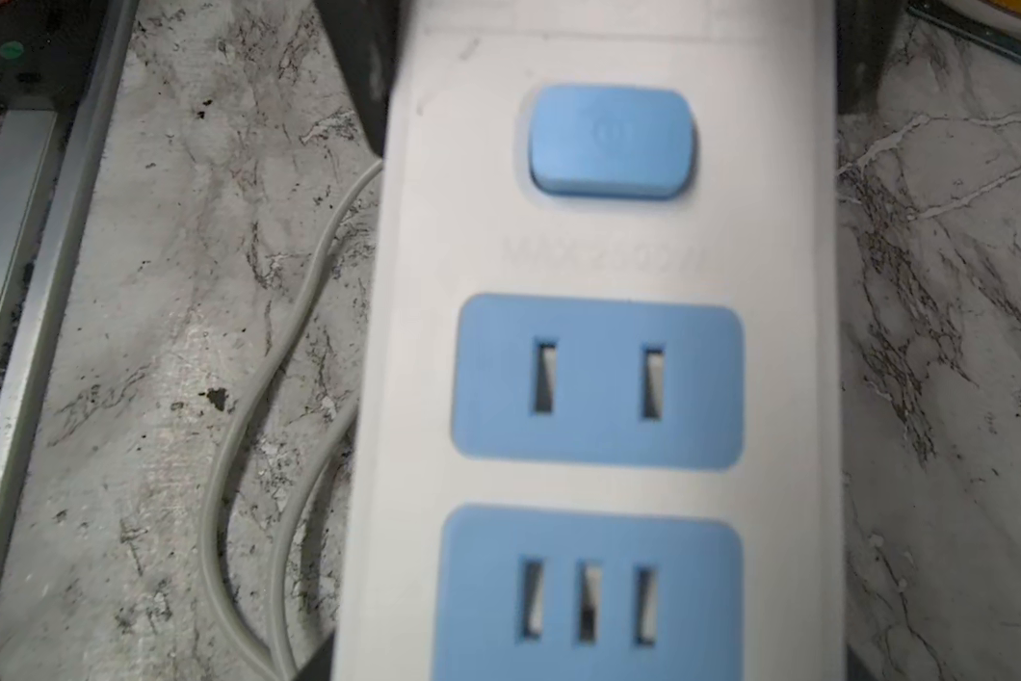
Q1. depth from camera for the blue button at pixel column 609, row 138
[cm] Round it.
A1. Around 8 cm.

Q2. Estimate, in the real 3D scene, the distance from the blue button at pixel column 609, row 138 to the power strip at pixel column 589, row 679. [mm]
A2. It's about 56 mm.

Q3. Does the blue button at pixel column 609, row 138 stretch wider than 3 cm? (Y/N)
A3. N

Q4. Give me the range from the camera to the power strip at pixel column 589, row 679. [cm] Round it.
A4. Close to 7 cm.

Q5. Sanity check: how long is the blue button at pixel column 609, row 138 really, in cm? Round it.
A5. 2 cm end to end.

